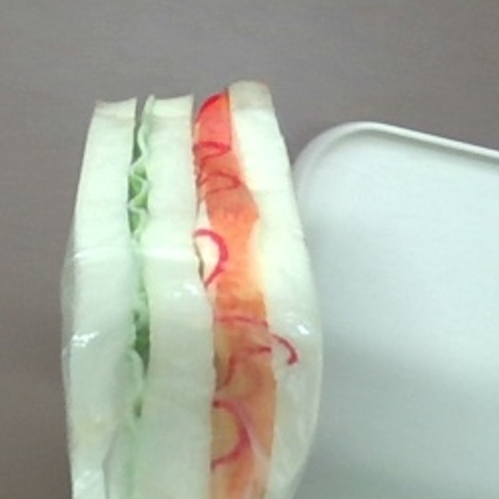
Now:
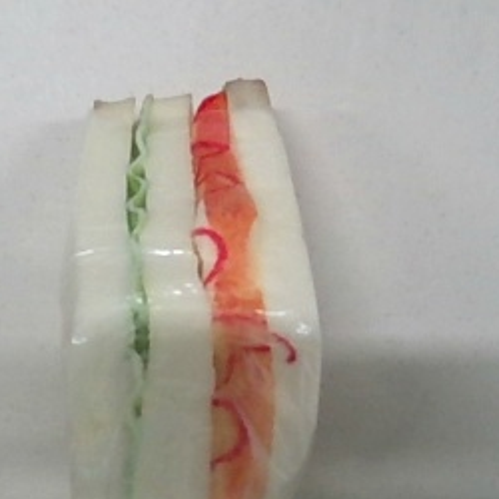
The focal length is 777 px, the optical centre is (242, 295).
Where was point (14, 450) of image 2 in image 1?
[382, 480]
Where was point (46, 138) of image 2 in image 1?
[450, 304]
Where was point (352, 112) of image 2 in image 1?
out of view
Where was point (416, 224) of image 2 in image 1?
out of view
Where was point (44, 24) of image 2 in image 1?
[467, 238]
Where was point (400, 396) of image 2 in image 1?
out of view
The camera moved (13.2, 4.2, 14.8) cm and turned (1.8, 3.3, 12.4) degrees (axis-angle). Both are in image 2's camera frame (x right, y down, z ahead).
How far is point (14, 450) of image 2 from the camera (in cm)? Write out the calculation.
In image 1: (382, 480)
Lens distortion: small
Without the rotation = (382, 480) rotated by (-1.8, -3.3, -12.4) degrees = (376, 474)
Parallax in x = 376 − 14 = 362 px
Pixels from centre = 376 − 242 = 134 px
Depth = (focal length × move right − pixels from centre × move ahead) / parallax = (777 × 13.2 − 134 × 14.8) / 362 = (10256.4 − 1983.2) / 362 = 8273.2 / 362 = 22.9 cm
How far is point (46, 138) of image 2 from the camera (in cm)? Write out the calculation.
In image 1: (450, 304)
Lens distortion: small
Without the rotation = (450, 304) rotated by (-1.8, -3.3, -12.4) degrees = (403, 288)
Parallax in x = 403 − 46 = 357 px
Pixels from centre = 403 − 242 = 161 px
Depth = (focal length × move right − pixels from centre × move ahead) / parallax = (777 × 13.2 − 161 × 14.8) / 357 = (10256.4 − 2382.8) / 357 = 7873.6 / 357 = 22.1 cm
